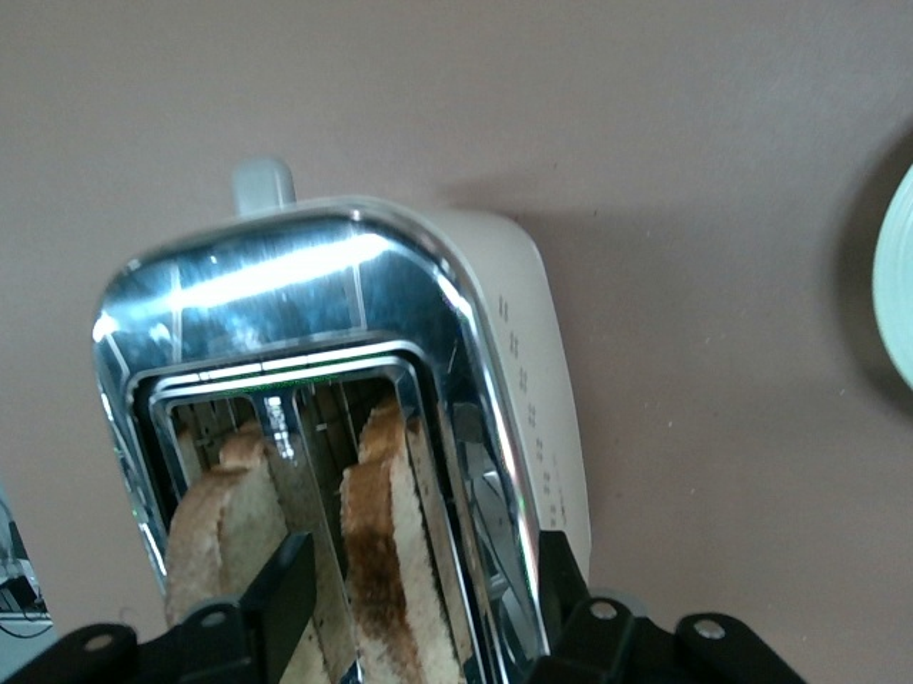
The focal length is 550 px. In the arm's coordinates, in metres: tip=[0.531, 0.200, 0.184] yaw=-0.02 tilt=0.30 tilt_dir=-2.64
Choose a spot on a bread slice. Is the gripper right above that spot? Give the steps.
Bread slice: at (404, 637)
Spot straight below the gripper: (426, 556)
Error right in the image ≈ -0.001 m
Error up in the image ≈ -0.013 m
Image right, in the arm's axes = (cos(yaw), sin(yaw)) = (cos(-0.02), sin(-0.02)) = (1.000, -0.020)
Image up, in the arm's axes = (-sin(yaw), cos(yaw)) = (0.020, 1.000)
Move = error right × image right + error up × image up = -0.001 × (1.000, -0.020) + (-0.013) × (0.020, 1.000) = (-0.001, -0.013) m
Goal = tip + move = (0.531, 0.200) + (-0.001, -0.013) = (0.530, 0.187) m
Distance to move = √((-0.001)² + (-0.013)²) = 0.013 m
Lined up (within 0.02 m)? 0.013 < 0.02, so yes
